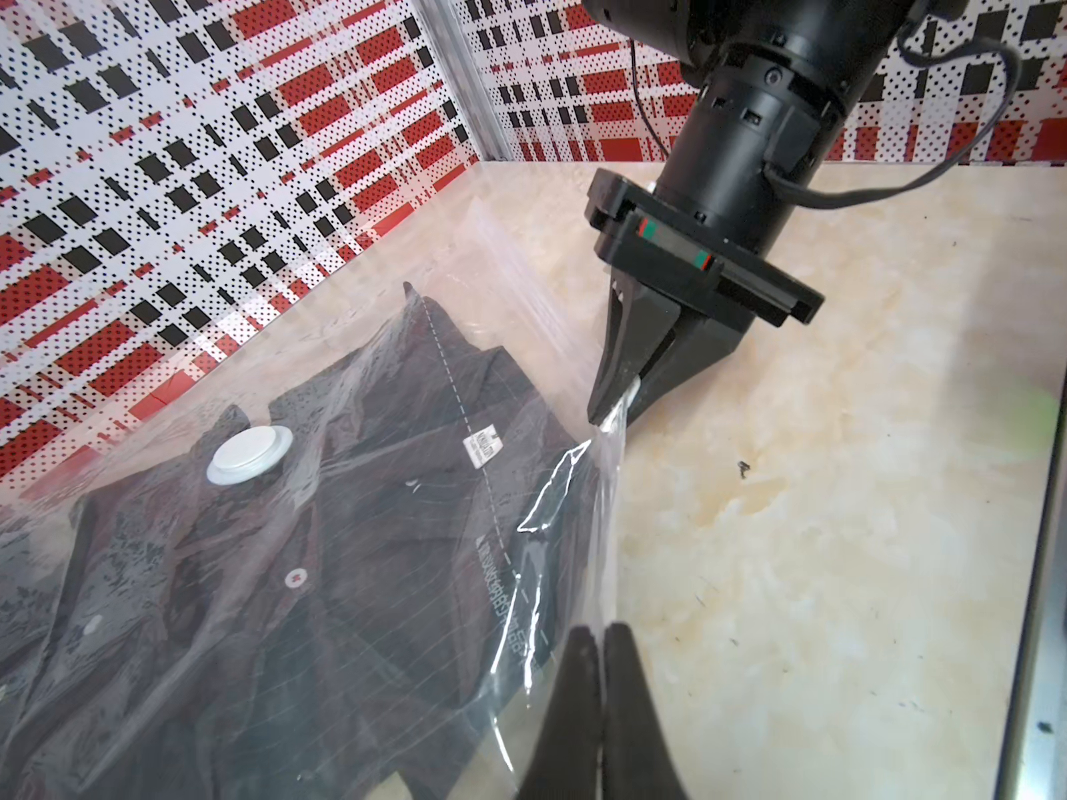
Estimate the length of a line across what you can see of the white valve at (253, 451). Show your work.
Real size ≈ 6.6 cm
Edges: (206, 473), (292, 434)
Apparent size = √((292 − 206)² + (473 − 434)²) = 94 px
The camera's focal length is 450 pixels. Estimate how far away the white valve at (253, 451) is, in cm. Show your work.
Depth = focal length × real size ÷ apparent size = 450 × 6.6 ÷ 94 = 31.6 cm
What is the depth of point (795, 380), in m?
0.274
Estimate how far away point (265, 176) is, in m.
0.564
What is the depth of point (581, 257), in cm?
42.9
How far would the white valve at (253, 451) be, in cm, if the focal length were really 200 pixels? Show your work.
Depth = focal length × real size ÷ apparent size = 200 × 6.6 ÷ 94 = 14.0 cm
